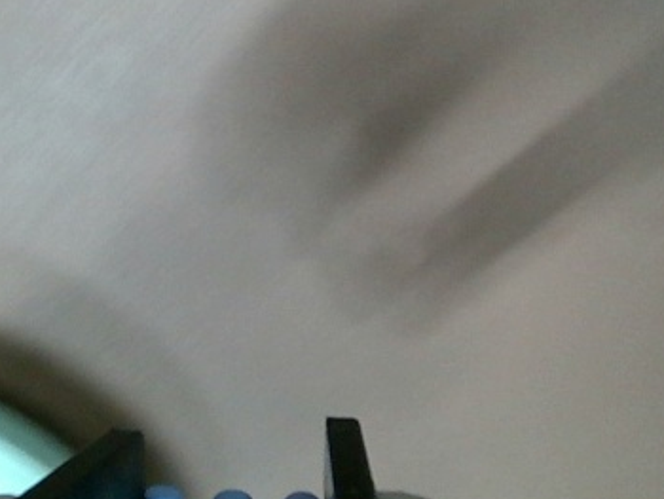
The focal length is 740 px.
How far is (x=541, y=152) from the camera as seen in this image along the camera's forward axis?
18.6 cm

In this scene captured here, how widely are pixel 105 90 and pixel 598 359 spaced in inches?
6.19

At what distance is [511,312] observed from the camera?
21.3cm

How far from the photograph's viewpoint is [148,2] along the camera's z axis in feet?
0.570

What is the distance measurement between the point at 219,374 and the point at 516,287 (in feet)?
0.318

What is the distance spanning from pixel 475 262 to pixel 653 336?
5.5 cm

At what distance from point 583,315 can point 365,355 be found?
0.063m

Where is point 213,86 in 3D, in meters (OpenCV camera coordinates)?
(-0.030, -0.042, 0.184)

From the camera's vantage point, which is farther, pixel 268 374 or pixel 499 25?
pixel 268 374

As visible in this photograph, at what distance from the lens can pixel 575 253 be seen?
0.201m

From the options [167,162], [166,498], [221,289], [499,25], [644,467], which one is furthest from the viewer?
[644,467]

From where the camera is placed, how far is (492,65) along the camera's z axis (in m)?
0.175

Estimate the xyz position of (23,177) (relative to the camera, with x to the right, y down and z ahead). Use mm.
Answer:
(-89, -21, 205)

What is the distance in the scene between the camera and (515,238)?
20.0 cm

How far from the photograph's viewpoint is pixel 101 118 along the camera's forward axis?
0.192 meters

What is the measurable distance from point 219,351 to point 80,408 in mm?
61

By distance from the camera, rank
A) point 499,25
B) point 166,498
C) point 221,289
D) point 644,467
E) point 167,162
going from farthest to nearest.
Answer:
point 644,467
point 221,289
point 167,162
point 499,25
point 166,498

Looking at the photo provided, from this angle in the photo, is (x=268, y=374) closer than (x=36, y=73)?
No

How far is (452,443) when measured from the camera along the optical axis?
24.3 centimetres

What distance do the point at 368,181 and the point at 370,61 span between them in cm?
3.3

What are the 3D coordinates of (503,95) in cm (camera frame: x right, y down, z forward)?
(4.1, -3.7, 17.9)

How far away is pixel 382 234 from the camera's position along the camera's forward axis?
203 mm

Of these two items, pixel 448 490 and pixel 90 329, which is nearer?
pixel 90 329
